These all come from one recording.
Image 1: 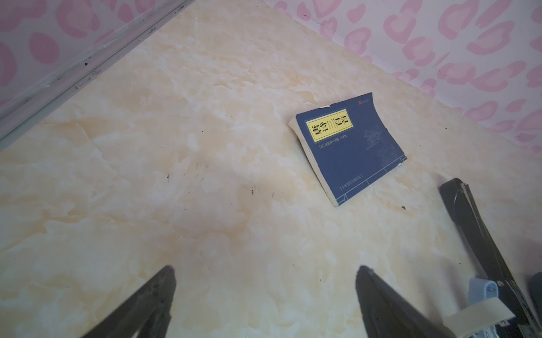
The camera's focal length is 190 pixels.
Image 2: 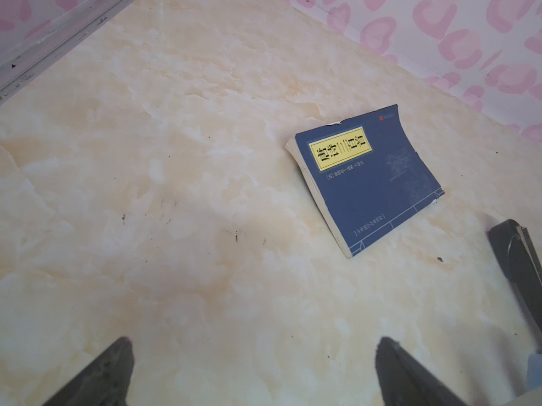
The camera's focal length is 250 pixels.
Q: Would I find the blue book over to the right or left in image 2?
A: right
